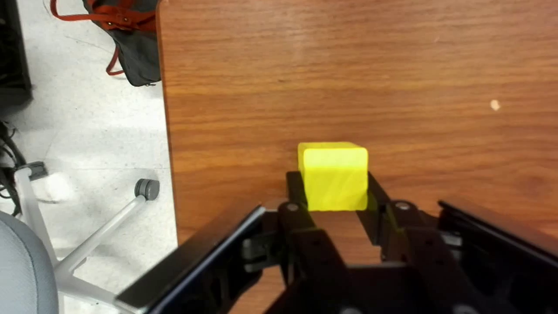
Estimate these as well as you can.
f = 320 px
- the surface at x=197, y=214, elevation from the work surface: 0.00 m
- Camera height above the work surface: 0.20 m
